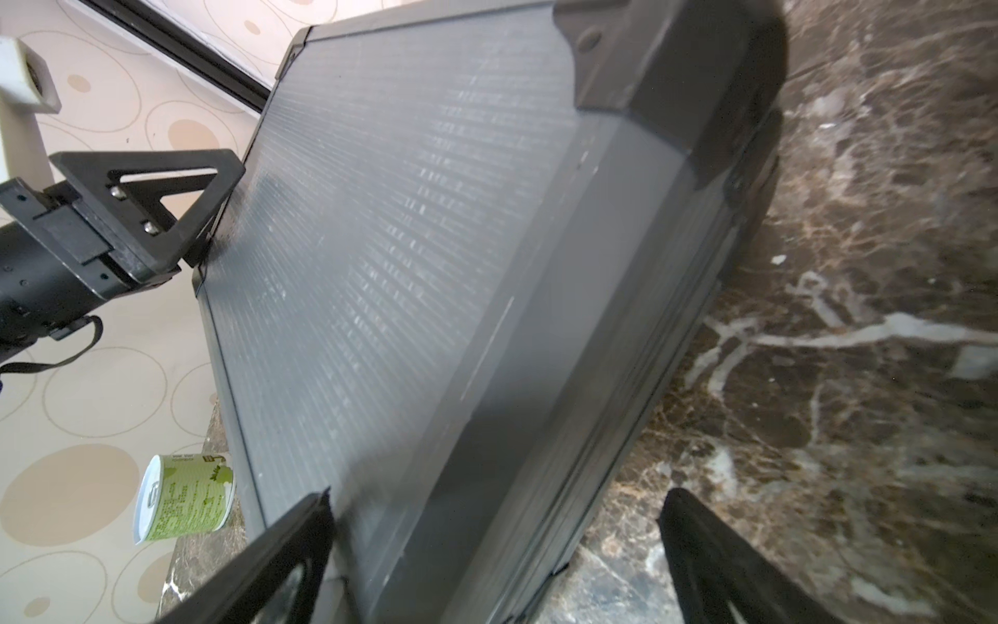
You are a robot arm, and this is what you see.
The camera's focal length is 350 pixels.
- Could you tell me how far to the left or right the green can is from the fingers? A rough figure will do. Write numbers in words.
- Left by twelve inches.
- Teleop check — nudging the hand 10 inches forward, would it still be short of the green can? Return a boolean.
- False
